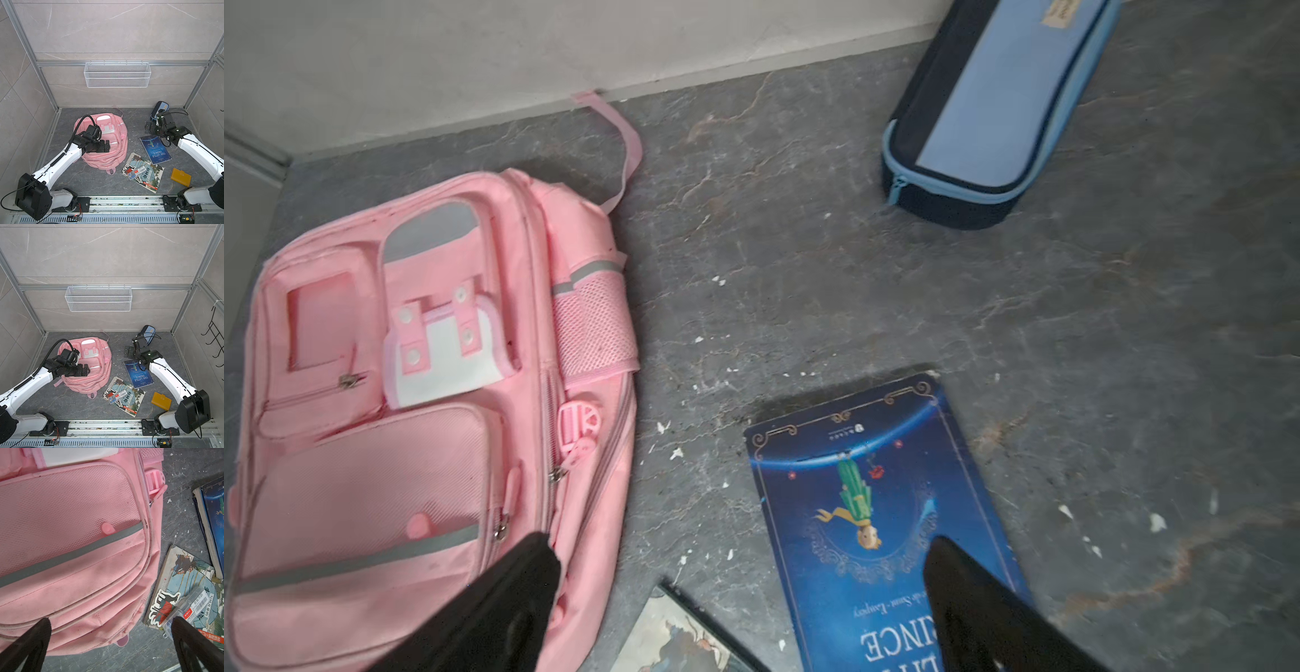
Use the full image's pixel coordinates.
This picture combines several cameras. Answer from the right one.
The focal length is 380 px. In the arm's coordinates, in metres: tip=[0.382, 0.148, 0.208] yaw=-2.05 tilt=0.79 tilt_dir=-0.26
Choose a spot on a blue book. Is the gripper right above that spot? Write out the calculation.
Blue book: at (864, 494)
Where the gripper would land: (794, 493)
Error right in the image ≈ 0.048 m
Error up in the image ≈ -0.002 m
Image right, in the arm's axes = (cos(yaw), sin(yaw)) = (cos(-2.05), sin(-2.05)) = (-0.461, -0.887)
Image up, in the arm's axes = (-sin(yaw), cos(yaw)) = (0.887, -0.461)
Move = error right × image right + error up × image up = 0.048 × (-0.461, -0.887) + (-0.002) × (0.887, -0.461) = (-0.024, -0.042) m
Goal = tip + move = (0.382, 0.148) + (-0.024, -0.042) = (0.358, 0.106) m
Length of the move = √((-0.024)² + (-0.042)²) = 0.048 m
Lined up (within 0.02 m)? 0.048 ≥ 0.02, so no
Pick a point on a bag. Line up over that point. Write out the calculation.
Bag: at (399, 465)
Where the gripper would land: (794, 493)
Error right in the image ≈ -0.283 m
Error up in the image ≈ 0.019 m
Image right, in the arm's axes = (cos(yaw), sin(yaw)) = (cos(-2.05), sin(-2.05)) = (-0.461, -0.887)
Image up, in the arm's axes = (-sin(yaw), cos(yaw)) = (0.887, -0.461)
Move = error right × image right + error up × image up = -0.283 × (-0.461, -0.887) + 0.019 × (0.887, -0.461) = (0.147, 0.242) m
Goal = tip + move = (0.382, 0.148) + (0.147, 0.242) = (0.529, 0.390) m
Length of the move = √(0.147² + 0.242²) = 0.283 m
Lined up before the move (within 0.02 m)? 0.283 ≥ 0.02, so no
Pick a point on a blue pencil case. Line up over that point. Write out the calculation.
Blue pencil case: at (992, 105)
Where the gripper would land: (794, 493)
Error right in the image ≈ 0.161 m
Error up in the image ≈ 0.253 m
Image right, in the arm's axes = (cos(yaw), sin(yaw)) = (cos(-2.05), sin(-2.05)) = (-0.461, -0.887)
Image up, in the arm's axes = (-sin(yaw), cos(yaw)) = (0.887, -0.461)
Move = error right × image right + error up × image up = 0.161 × (-0.461, -0.887) + 0.253 × (0.887, -0.461) = (0.150, -0.259) m
Goal = tip + move = (0.382, 0.148) + (0.150, -0.259) = (0.532, -0.111) m
Length of the move = √(0.150² + (-0.259)²) = 0.299 m
Lined up before the move (within 0.02 m)? 0.299 ≥ 0.02, so no
